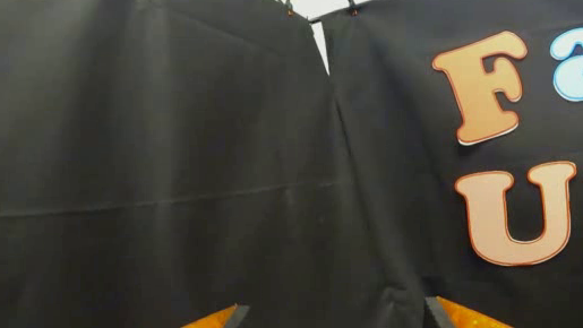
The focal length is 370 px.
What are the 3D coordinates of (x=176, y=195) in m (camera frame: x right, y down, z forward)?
(-0.184, 0.057, 0.553)

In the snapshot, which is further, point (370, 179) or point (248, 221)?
point (370, 179)

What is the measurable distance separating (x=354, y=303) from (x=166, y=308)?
0.583 metres

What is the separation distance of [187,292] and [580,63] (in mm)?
1109

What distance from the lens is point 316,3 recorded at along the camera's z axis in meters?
1.179

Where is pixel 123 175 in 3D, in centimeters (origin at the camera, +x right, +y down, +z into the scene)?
(-24.1, 2.2, 48.1)

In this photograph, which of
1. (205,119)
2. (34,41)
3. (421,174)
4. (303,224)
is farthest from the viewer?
(421,174)

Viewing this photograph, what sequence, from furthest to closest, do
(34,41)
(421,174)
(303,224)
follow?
(421,174) → (303,224) → (34,41)

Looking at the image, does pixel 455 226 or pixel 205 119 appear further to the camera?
pixel 455 226

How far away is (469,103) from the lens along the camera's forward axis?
91.4 cm

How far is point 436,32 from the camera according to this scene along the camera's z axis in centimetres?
97.2

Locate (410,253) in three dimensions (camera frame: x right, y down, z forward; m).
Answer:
(0.343, 0.306, 0.994)

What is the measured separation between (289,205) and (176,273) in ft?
1.105

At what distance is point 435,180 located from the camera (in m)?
0.965

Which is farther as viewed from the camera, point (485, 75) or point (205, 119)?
point (485, 75)

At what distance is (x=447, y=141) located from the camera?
94.9 centimetres

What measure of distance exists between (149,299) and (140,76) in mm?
385

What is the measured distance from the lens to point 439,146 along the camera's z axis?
960 mm

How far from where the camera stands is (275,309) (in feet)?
2.178

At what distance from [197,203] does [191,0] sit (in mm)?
462

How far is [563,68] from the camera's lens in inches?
29.68

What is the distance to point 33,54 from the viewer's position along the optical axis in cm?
37.4

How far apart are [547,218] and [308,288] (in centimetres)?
65.1
